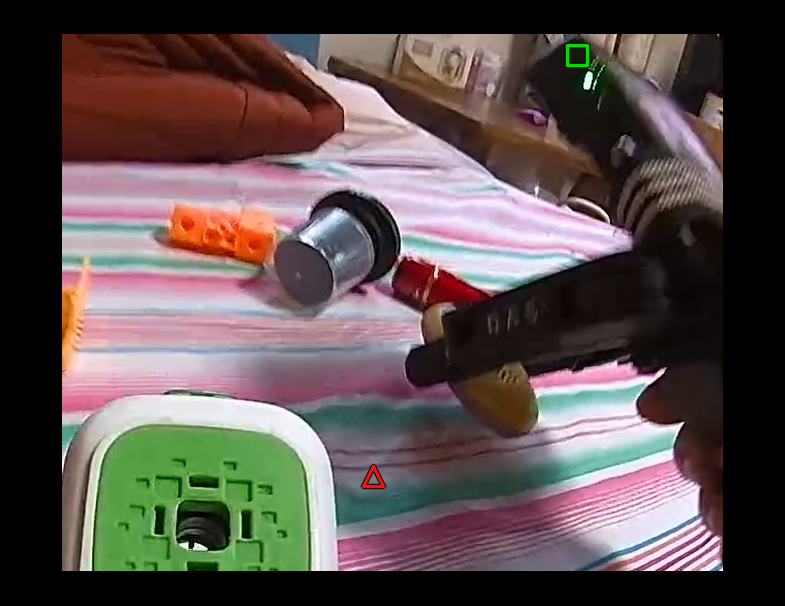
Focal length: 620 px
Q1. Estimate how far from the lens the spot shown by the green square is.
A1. Its depth is about 18.8 centimetres.

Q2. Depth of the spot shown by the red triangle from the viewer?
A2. It's about 22.5 centimetres away.

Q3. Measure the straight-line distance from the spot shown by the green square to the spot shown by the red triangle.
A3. approx 16.6 centimetres

